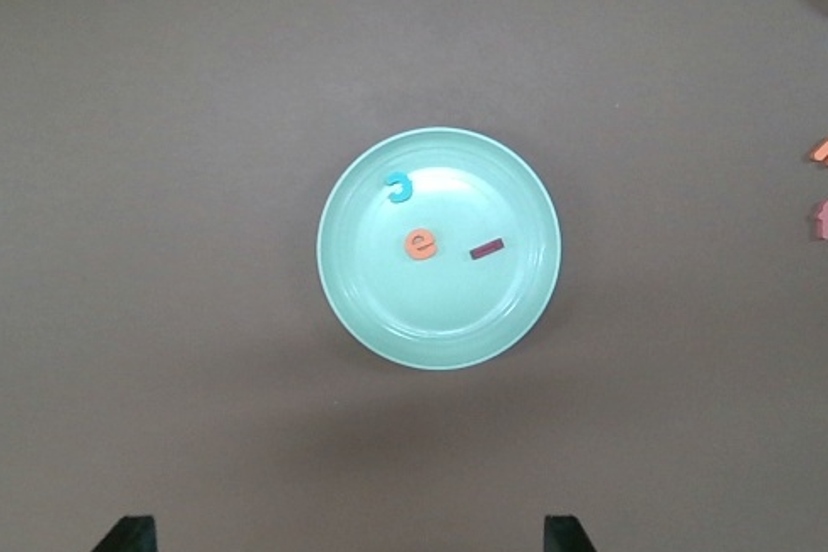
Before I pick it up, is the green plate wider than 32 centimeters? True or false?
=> False.
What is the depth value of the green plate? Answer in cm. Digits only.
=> 55.5
